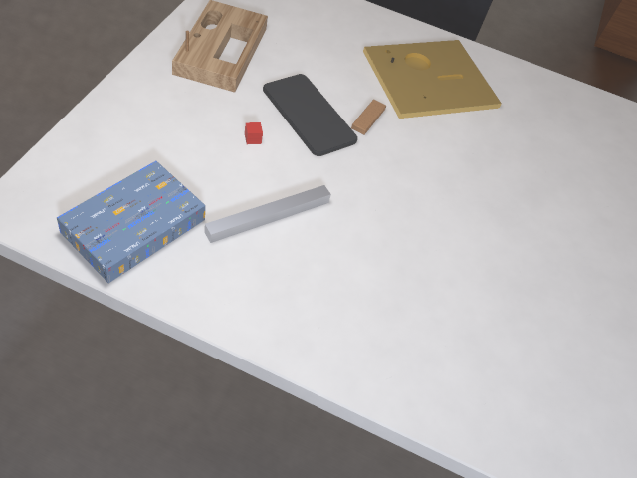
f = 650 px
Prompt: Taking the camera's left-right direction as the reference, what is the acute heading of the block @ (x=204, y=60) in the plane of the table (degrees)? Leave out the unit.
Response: 77

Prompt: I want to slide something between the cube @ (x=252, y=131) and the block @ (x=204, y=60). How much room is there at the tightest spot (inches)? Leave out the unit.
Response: 3.2

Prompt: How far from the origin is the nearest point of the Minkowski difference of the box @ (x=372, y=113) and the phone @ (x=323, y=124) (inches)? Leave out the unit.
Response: 0.2

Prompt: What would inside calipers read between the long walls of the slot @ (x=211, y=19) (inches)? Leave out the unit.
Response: 0.9

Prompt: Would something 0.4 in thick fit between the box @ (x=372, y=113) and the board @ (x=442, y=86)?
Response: Yep

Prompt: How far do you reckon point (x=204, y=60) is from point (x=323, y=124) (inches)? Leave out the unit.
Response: 7.6

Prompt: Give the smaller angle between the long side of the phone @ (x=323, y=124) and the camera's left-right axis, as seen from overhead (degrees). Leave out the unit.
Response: 58

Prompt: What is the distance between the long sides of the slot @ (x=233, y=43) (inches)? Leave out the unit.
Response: 1.3

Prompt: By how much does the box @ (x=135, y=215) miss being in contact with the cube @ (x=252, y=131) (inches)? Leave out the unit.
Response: 4.9

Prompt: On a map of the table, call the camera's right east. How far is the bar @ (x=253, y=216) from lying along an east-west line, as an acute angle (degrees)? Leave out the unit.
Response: 30

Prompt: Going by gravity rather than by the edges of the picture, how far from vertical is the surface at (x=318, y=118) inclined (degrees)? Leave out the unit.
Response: 90

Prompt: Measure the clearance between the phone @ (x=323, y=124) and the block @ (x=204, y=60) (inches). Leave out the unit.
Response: 1.4

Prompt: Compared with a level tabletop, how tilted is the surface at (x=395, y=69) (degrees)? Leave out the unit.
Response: 0

